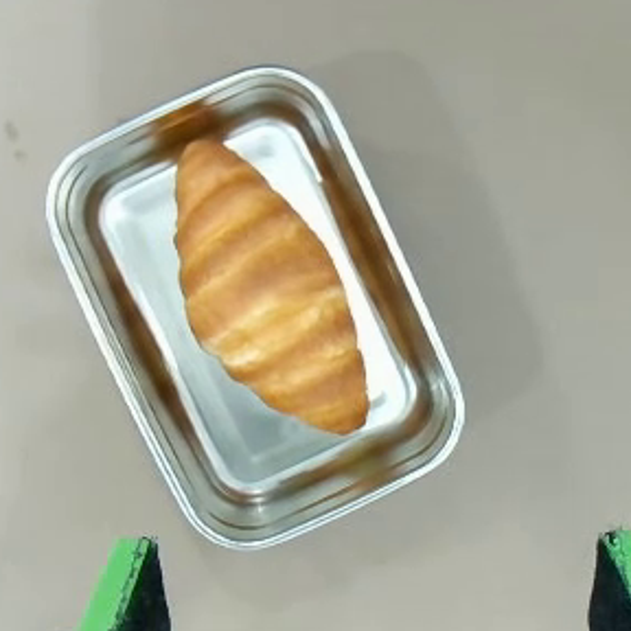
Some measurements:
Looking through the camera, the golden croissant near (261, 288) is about 13 inches away.
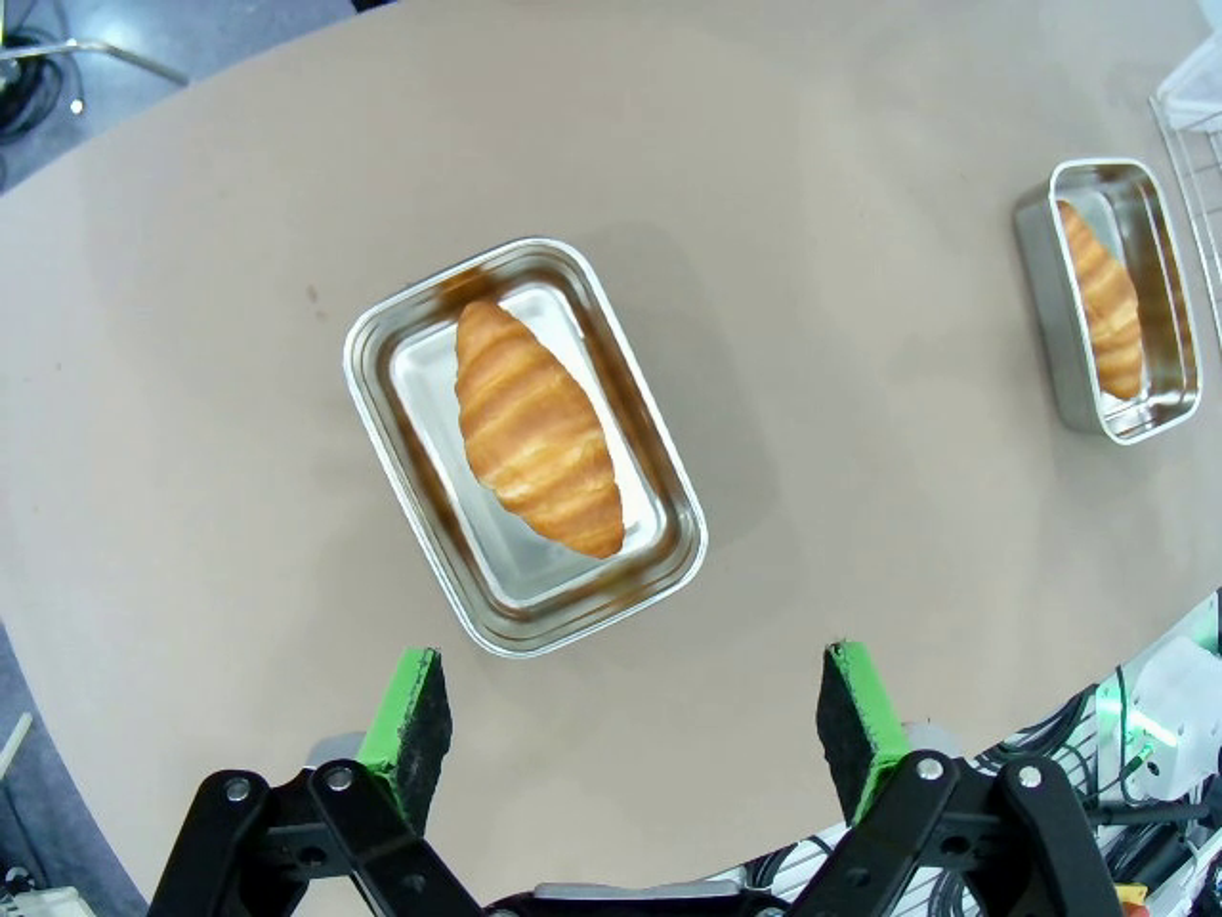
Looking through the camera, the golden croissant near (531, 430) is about 13 inches away.
